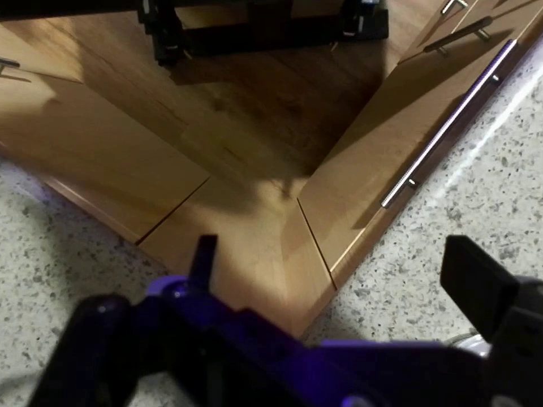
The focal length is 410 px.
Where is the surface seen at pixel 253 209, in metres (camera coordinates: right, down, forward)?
(-0.046, 0.015, 1.052)

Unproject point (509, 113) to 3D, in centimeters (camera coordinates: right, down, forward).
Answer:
(19.3, -7.3, 34.8)

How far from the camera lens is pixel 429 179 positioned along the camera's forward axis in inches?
14.43

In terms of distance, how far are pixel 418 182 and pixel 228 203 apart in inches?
22.94

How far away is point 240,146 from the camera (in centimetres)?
118.7

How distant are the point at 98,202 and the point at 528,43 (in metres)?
0.456

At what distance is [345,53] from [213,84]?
14.82 inches

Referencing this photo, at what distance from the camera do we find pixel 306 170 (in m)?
1.201

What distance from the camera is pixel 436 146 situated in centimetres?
40.3

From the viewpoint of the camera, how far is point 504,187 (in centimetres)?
35.8

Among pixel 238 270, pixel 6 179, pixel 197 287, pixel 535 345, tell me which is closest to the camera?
pixel 535 345

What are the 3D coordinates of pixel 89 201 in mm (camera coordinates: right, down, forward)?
(-207, -2, 463)

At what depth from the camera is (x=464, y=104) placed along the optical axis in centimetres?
41.4

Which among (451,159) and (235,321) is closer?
(235,321)

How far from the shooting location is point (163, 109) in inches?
45.90

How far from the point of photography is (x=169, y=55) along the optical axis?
3.690 feet

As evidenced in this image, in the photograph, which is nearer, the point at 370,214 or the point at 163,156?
the point at 370,214

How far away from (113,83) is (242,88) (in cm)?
36.3

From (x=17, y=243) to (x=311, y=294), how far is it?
297 mm

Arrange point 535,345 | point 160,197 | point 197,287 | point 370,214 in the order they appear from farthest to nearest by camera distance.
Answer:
point 160,197 > point 370,214 > point 197,287 > point 535,345

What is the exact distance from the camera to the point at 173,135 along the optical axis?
3.855ft

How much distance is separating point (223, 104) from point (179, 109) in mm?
128

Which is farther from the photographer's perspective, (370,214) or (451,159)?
(370,214)
